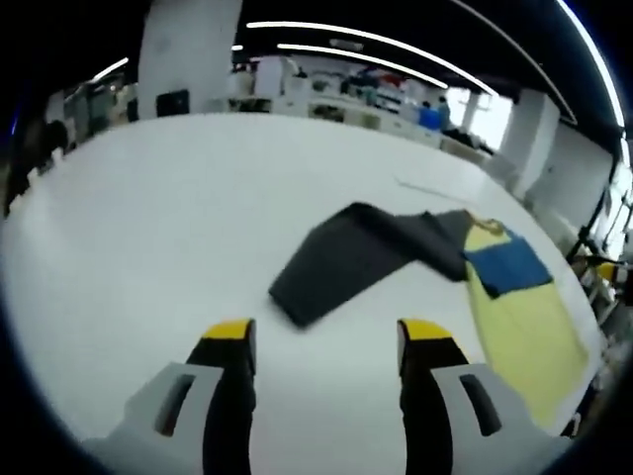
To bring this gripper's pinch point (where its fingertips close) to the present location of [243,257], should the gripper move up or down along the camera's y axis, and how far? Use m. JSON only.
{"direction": "up", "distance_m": 0.025}

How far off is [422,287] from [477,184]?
67.5 cm

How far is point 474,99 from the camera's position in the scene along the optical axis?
3770 mm

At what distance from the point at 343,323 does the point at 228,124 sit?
31.03 inches

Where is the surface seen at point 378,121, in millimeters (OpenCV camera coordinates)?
(595, -1231, 2040)

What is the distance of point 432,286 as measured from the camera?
21.6 centimetres

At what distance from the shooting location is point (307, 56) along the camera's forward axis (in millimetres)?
4468

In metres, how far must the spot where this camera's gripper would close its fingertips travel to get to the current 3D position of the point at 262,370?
0.07

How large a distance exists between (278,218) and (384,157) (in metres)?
0.43

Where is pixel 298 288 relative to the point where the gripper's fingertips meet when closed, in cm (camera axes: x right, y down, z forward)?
(-2.1, -0.1, 5.7)

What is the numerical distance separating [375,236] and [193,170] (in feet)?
1.15

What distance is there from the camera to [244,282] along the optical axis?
0.18m

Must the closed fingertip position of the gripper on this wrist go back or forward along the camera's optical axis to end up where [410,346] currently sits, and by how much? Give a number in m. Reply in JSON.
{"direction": "back", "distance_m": 0.048}

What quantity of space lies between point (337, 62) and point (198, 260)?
21.620 ft

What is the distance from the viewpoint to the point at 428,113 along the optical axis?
2.05 metres

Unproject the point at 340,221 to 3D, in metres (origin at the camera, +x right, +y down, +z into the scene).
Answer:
(0.021, -0.015, 0.265)

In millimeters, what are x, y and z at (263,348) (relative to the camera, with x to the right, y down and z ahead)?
(-46, 88, 138)

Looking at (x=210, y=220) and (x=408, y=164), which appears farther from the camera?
(x=408, y=164)

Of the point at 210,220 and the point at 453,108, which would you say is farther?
the point at 453,108

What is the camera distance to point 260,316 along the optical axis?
0.526 ft

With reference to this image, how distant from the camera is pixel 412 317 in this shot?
0.18 m

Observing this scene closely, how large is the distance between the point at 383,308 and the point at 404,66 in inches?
264.82

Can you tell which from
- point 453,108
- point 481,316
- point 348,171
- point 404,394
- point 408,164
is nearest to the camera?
point 404,394

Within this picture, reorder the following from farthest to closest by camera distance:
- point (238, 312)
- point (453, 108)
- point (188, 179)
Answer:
point (453, 108), point (188, 179), point (238, 312)

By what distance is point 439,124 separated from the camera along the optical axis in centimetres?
206.9

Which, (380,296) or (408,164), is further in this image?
(408,164)

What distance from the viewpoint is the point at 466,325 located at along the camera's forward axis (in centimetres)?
17.6
